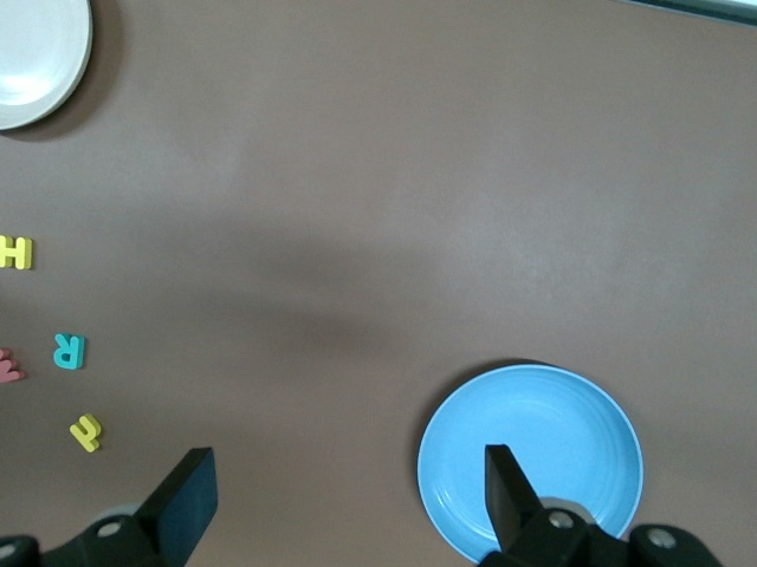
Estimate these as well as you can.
Operator: how should the end effector move to reach the round sky-blue plate @ (532, 461), relative to itself
Robot: Right 15.5 centimetres, down 13.4 centimetres and forward 24.6 centimetres
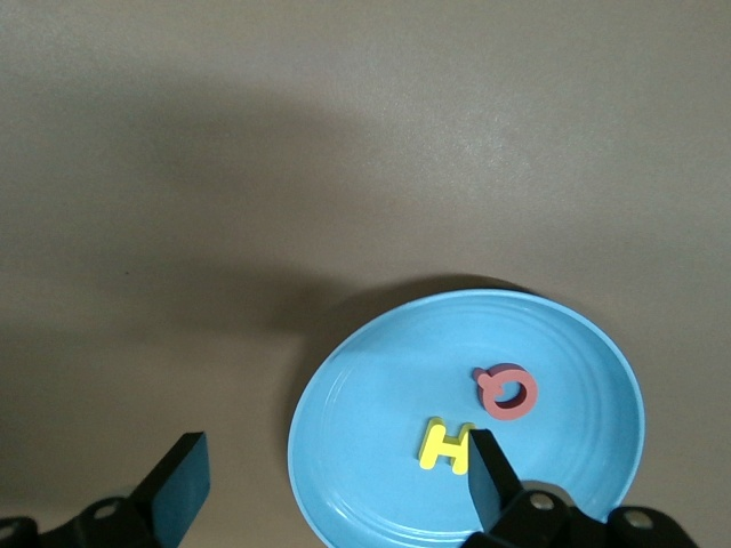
Operator: how should the end effector move to reach the blue plate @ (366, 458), relative to itself
Robot: Right 1.1 centimetres, down 6.1 centimetres and forward 9.3 centimetres
